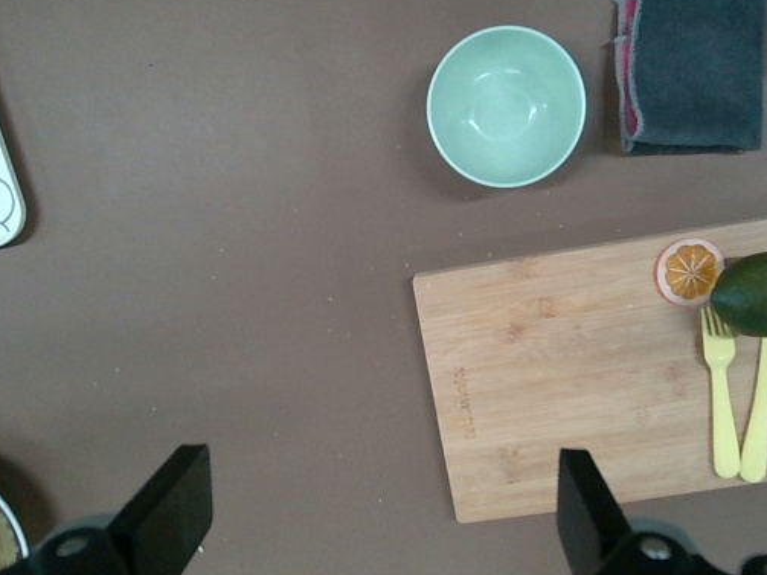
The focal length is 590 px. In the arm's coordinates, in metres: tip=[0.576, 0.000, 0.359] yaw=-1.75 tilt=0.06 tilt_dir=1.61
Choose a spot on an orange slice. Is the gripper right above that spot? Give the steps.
Orange slice: pixel (691, 261)
Where the gripper would land: (438, 262)
Error right in the image ≈ 0.213 m
Error up in the image ≈ 0.002 m
Image right, in the arm's axes = (cos(yaw), sin(yaw)) = (cos(-1.75), sin(-1.75)) = (-0.178, -0.984)
Image up, in the arm's axes = (-sin(yaw), cos(yaw)) = (0.984, -0.178)
Move = error right × image right + error up × image up = 0.213 × (-0.178, -0.984) + 0.002 × (0.984, -0.178) = (-0.036, -0.210) m
New position = tip + move = (0.576, 0.000) + (-0.036, -0.210) = (0.540, -0.210) m
Length of the move = √((-0.036)² + (-0.210)²) = 0.213 m
Lined up (within 0.02 m)? 0.213 ≥ 0.02, so no
